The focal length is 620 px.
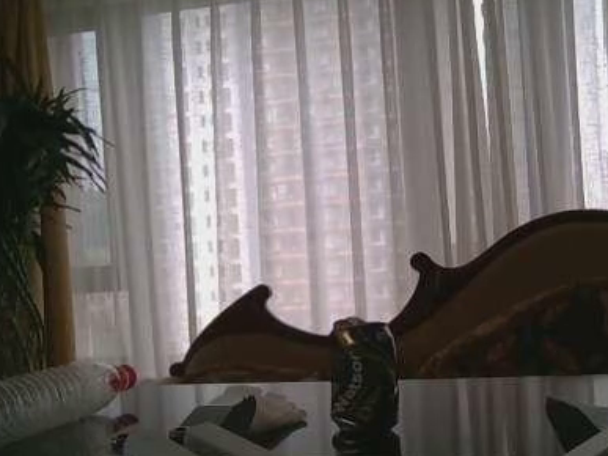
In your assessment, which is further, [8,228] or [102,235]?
[102,235]

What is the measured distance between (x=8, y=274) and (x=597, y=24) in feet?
8.015

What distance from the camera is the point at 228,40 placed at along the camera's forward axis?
111.33 inches

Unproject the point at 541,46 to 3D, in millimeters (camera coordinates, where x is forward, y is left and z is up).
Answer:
(2496, -986, 755)

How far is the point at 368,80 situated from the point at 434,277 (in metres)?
1.055

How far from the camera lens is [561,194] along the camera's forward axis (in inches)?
95.91

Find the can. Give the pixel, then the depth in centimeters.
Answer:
[366,375], 52.2 centimeters

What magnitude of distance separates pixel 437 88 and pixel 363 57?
13.65 inches

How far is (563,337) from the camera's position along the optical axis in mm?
1571

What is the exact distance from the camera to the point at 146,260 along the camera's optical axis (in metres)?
2.885

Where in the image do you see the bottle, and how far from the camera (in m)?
[29,404], 0.605 m

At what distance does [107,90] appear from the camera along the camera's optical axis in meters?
2.988

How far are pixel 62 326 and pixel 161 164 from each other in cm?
86.1

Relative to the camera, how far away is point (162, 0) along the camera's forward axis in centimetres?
292.4

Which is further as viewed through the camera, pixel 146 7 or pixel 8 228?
pixel 146 7

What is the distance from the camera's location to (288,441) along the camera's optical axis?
52.5 cm

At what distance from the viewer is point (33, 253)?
95.49 inches

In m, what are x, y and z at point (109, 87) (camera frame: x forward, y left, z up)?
(2.986, 0.884, 0.644)
